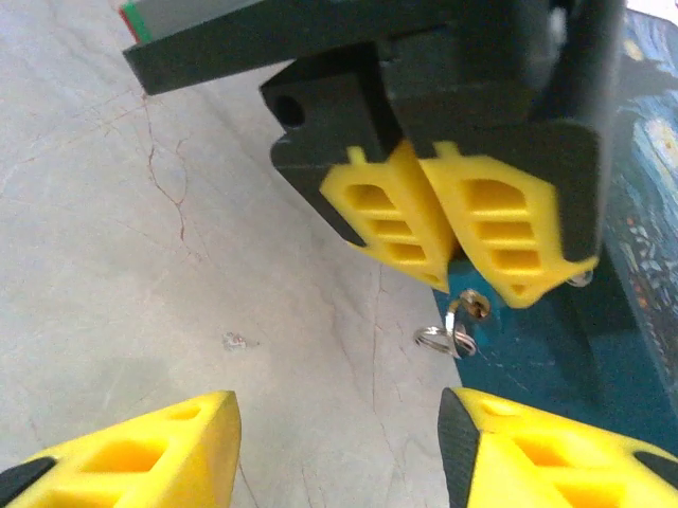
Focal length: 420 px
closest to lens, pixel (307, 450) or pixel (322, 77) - pixel (322, 77)
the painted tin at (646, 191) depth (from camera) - 129 millimeters
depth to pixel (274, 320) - 140 millimeters
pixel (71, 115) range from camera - 129 millimeters
